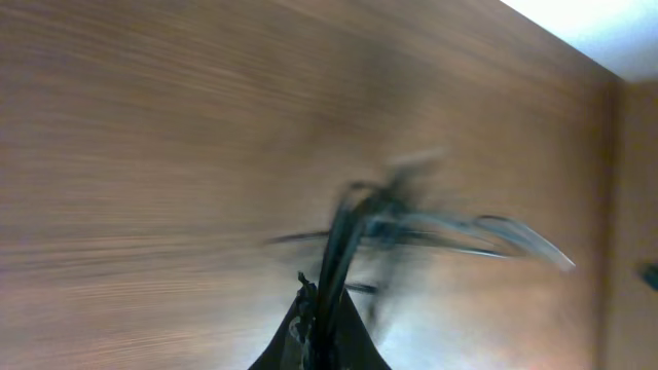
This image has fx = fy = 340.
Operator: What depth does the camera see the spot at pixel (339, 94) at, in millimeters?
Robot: 391mm
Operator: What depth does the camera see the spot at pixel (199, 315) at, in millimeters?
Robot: 315mm
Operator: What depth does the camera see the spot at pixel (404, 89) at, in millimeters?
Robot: 444mm
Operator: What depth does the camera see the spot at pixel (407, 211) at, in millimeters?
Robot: 452mm
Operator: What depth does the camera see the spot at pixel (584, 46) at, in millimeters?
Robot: 689mm
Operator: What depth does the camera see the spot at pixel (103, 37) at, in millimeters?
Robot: 270mm
